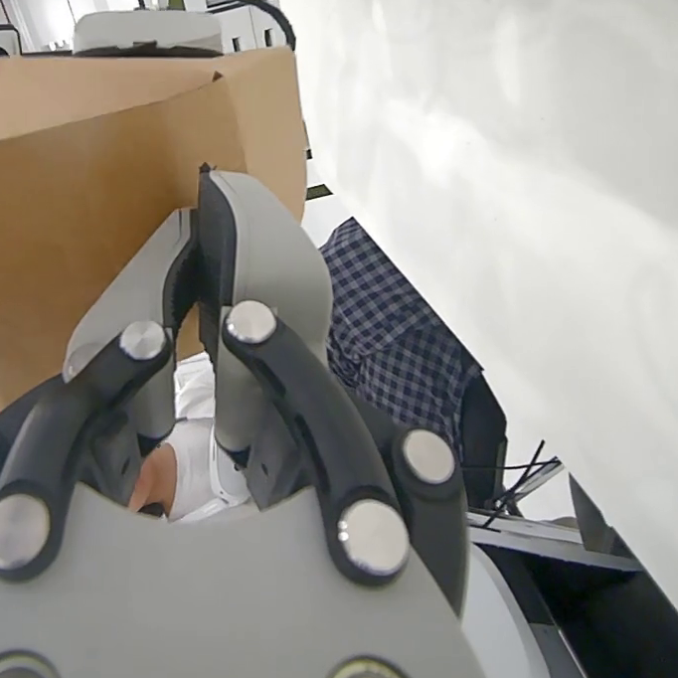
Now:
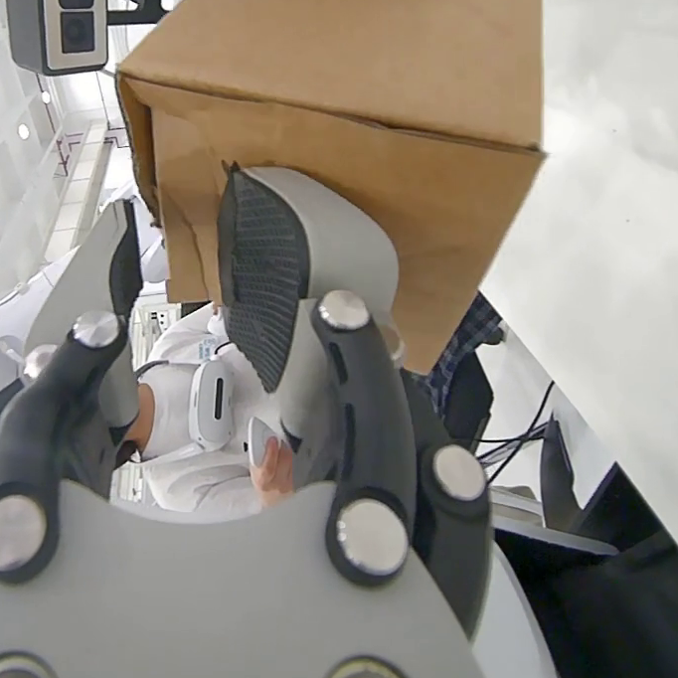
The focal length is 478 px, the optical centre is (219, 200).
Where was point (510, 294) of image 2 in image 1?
[444, 305]
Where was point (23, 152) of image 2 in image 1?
hidden
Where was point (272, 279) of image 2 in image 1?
moved
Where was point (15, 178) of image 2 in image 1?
hidden
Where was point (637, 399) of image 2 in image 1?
[544, 382]
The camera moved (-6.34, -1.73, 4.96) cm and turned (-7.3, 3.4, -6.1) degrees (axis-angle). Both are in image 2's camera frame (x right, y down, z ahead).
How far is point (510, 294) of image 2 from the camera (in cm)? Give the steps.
Match in image 1: (444, 305)
Lens distortion: too large to triangulate
Estimated depth ≈ 34.1 cm
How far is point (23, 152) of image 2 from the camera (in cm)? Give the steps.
Match in image 1: hidden, so can't triangulate
Estimated depth ≈ 641.3 cm
